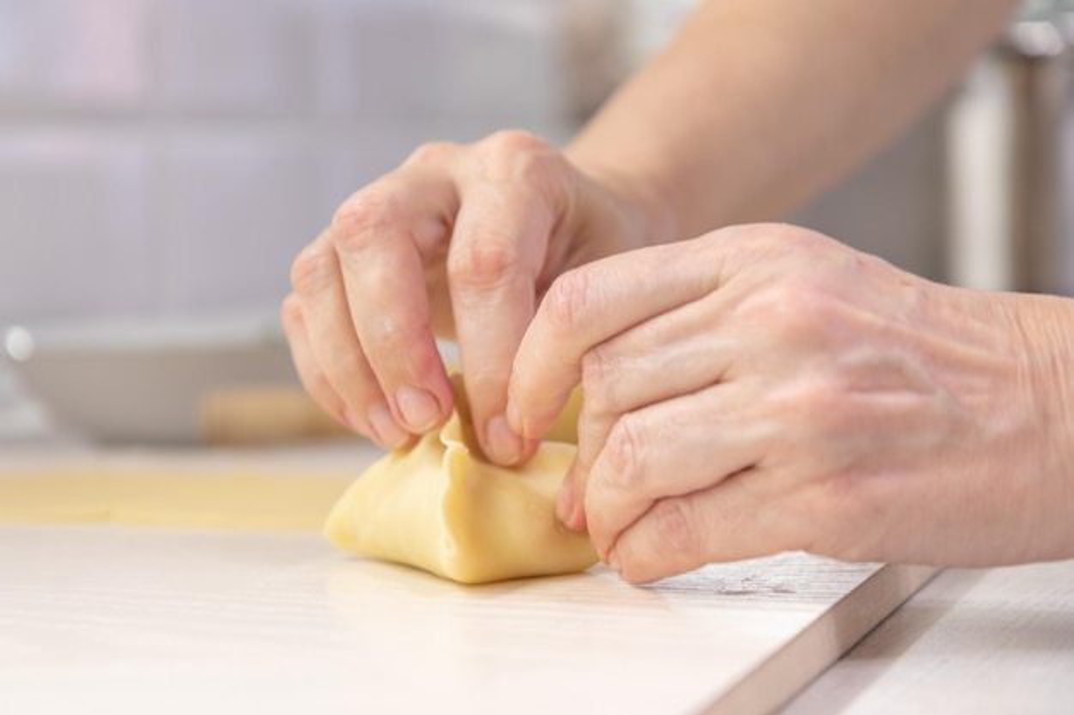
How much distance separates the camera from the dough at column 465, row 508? 64.7 centimetres
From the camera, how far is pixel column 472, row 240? 69.5 centimetres
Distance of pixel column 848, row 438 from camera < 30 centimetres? no
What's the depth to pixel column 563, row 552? 65.0 centimetres
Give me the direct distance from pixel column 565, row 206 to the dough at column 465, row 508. 13.5 centimetres
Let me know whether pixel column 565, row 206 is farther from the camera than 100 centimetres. no
